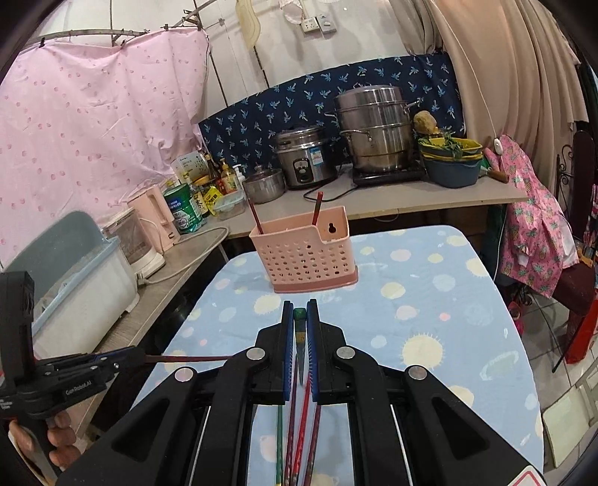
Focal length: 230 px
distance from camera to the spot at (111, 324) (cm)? Around 41.6 centimetres
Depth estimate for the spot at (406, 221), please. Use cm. Around 67.5 centimetres
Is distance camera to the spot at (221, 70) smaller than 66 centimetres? No
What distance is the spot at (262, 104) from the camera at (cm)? Around 104.0 centimetres
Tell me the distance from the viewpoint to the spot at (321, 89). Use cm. Around 94.2 centimetres
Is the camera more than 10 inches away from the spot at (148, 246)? Yes
